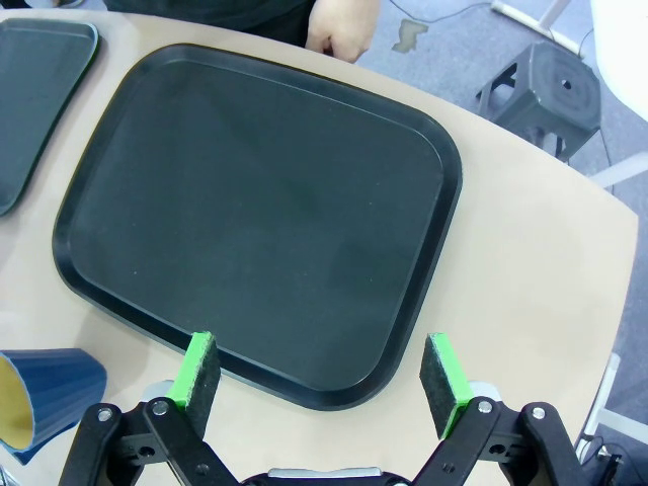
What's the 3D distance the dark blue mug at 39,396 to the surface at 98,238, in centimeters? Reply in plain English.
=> The straight-line distance between the dark blue mug at 39,396 and the surface at 98,238 is 16.3 centimeters.
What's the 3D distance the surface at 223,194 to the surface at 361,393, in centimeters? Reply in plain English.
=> The straight-line distance between the surface at 223,194 and the surface at 361,393 is 20.3 centimeters.
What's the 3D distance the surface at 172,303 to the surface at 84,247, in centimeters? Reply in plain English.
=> The straight-line distance between the surface at 172,303 and the surface at 84,247 is 11.2 centimeters.
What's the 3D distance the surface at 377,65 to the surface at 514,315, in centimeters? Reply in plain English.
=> The straight-line distance between the surface at 377,65 and the surface at 514,315 is 121.9 centimeters.
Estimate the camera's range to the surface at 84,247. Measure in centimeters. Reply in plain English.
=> From the viewpoint of this photo, the surface at 84,247 is 30.3 centimeters away.
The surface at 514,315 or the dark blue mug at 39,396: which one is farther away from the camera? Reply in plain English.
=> When the surface at 514,315 and the dark blue mug at 39,396 are compared by camera distance, the farther is the surface at 514,315.
